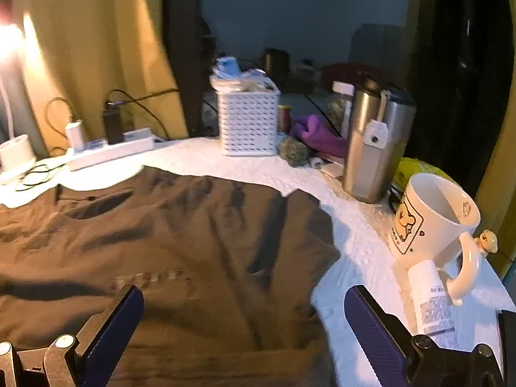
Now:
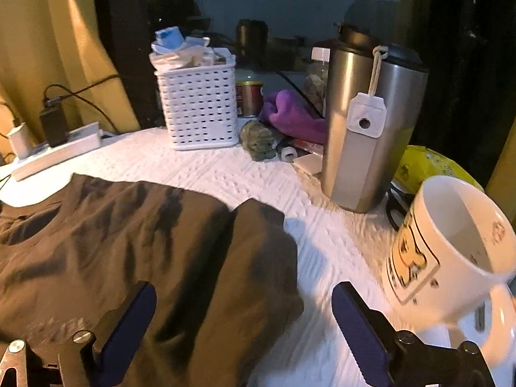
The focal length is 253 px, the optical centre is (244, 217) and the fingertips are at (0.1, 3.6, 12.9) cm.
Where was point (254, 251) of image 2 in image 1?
[306, 219]
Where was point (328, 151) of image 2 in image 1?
[348, 158]
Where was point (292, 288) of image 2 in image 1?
[332, 243]
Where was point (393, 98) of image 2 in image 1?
[393, 123]
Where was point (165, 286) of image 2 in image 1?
[246, 240]
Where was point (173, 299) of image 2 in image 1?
[255, 247]
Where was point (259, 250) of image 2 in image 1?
[310, 218]
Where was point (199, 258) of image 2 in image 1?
[268, 223]
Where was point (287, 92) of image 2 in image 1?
[316, 116]
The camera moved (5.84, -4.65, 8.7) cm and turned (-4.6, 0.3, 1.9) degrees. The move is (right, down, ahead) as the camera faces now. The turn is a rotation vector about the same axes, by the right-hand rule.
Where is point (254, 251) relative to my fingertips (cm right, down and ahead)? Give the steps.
Match in image 1: (306, 219)
Lens distortion: small
Without the rotation = (306, 219) rotated by (4.6, -0.3, -1.9) degrees = (304, 197)
Disparity in y = 197 - 251 = -54 px
Pixels from centre = 197 - 217 = -20 px
Depth = (focal length × move down - pixels from centre × move ahead) / disparity = (253 × (-4.65) - (-20) × 8.7) / (-54) = (-1176.45 - (-174)) / (-54) = -1002.45 / (-54) = 18.6 cm
Right of the camera = (x - centre x) × depth / focal length = (254 - 244) × 18.6 / 253 = 0.7 cm
Down from the camera = (y - centre y) × depth / focal length = (251 - 217) × 18.6 / 253 = 2.5 cm
Offset = (right, down, depth) - fingertips = (0.7, 2.5, 18.6) - (0.1, 3.6, 12.9) = (0.6, -1.1, 5.7) cm
Between the fingers? no
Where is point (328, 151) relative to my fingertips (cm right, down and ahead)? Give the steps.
Match in image 1: (348, 158)
Lens distortion: too large to triangulate
Estimated depth ≈ 21.1 cm
Right of the camera ≈ 7.5 cm
Down from the camera ≈ -5.8 cm
Offset = (right, down, depth) - fingertips = (7.5, -5.8, 21.1) - (0.1, 3.6, 12.9) = (7.4, -9.4, 8.2) cm
Between the fingers? no
